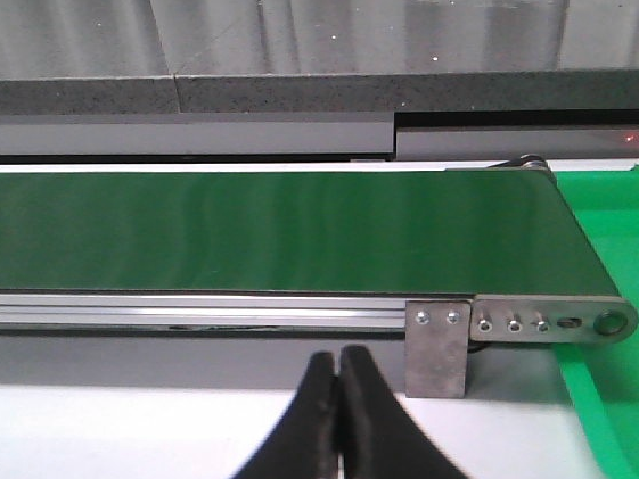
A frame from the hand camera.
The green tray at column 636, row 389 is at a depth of 31.7 cm.
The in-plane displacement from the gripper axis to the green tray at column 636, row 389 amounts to 16.4 cm right and 11.9 cm down.
